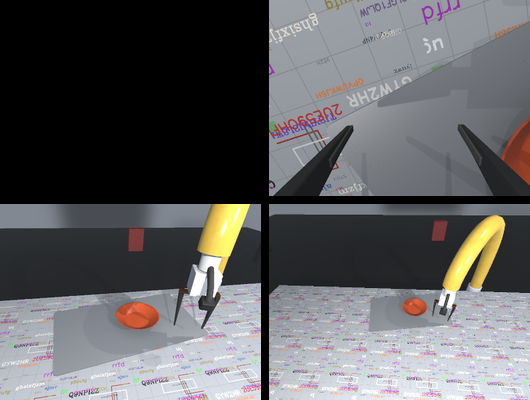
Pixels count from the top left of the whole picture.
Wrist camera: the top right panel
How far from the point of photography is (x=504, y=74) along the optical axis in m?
0.159

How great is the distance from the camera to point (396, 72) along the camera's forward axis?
162mm

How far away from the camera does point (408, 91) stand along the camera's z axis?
0.542 feet

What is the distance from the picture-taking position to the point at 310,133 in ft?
0.600

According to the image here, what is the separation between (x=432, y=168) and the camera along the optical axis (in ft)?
0.631

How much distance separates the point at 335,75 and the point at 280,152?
0.103 meters

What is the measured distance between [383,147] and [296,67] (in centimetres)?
11.0

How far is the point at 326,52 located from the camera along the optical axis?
158mm

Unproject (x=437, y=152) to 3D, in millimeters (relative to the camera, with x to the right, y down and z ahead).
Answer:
(40, 56, 185)

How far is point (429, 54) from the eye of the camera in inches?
6.18

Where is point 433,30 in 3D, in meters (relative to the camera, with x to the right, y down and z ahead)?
(0.029, -0.057, 0.151)

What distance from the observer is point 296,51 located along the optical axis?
0.158 meters

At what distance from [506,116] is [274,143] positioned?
0.232 meters

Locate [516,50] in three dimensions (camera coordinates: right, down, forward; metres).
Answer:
(0.102, -0.041, 0.152)

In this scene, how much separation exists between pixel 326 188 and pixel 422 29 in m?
0.195

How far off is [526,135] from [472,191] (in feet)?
0.285

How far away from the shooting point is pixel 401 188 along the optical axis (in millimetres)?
201
